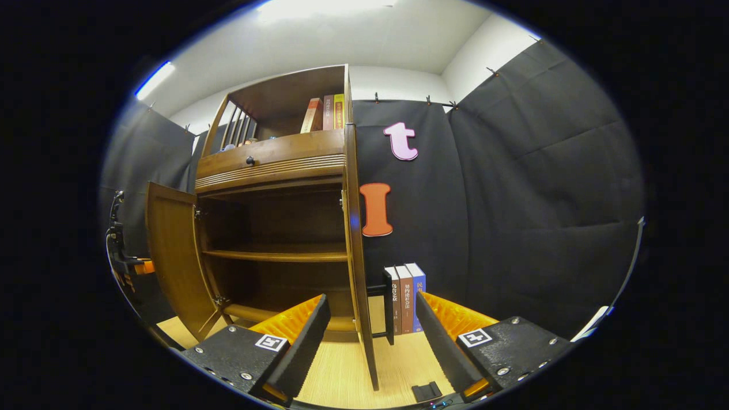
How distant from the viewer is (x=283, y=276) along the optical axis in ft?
2.61

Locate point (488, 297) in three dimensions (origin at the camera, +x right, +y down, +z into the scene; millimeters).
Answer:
(687, 571, 722)

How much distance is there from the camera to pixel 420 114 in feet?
3.52

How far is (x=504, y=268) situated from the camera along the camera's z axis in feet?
2.23

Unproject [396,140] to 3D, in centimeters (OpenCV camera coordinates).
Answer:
(19.3, -43.8, 103.5)

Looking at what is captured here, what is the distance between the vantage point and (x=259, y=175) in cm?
47.1

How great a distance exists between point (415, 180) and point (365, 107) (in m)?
0.64

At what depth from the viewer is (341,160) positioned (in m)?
0.47

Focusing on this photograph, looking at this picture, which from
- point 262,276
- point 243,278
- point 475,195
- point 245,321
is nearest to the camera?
point 245,321

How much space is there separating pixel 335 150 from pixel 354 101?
875 millimetres

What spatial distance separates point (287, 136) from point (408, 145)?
761mm

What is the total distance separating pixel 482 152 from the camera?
34.28 inches

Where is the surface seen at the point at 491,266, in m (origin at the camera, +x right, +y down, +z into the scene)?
(0.680, 0.367, 0.768)

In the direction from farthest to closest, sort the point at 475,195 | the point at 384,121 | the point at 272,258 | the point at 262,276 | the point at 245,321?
1. the point at 384,121
2. the point at 475,195
3. the point at 262,276
4. the point at 245,321
5. the point at 272,258

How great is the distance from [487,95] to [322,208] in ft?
3.92

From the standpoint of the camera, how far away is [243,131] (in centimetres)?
80.0

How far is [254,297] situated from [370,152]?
1.05m

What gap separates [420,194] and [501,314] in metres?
0.91

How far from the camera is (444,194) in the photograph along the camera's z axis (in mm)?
991

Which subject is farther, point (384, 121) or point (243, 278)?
point (384, 121)

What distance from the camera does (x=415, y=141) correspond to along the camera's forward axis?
1.04 m

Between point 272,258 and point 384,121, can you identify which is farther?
point 384,121

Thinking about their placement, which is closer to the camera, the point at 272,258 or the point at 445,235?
the point at 272,258
